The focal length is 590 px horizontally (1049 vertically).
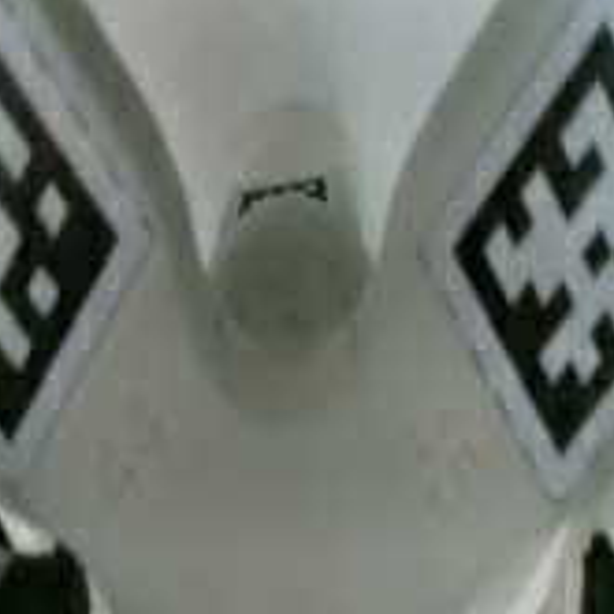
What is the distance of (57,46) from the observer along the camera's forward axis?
0.059 metres

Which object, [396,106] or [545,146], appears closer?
[545,146]

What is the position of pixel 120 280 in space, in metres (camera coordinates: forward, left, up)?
(0.064, 0.020, 0.002)

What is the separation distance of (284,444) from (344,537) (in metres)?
0.011

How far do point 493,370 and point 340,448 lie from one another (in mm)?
18

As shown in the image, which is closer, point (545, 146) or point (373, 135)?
point (545, 146)

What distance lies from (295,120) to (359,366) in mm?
106

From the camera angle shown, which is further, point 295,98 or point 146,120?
point 295,98

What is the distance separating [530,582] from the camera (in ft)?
0.618

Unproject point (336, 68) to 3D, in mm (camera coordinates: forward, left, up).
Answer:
(168, -9, 39)

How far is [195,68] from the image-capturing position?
0.167 meters

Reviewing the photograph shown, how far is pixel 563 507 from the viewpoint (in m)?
0.072

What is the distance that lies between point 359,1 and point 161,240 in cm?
11.4

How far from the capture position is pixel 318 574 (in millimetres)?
72

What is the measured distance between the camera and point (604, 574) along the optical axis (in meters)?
0.077

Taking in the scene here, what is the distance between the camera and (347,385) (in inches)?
2.71

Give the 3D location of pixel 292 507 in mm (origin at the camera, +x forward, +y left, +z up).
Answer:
(70, 2, -14)

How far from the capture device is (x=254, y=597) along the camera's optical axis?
0.067m

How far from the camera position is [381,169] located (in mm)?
174

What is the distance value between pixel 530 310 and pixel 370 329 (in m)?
0.018
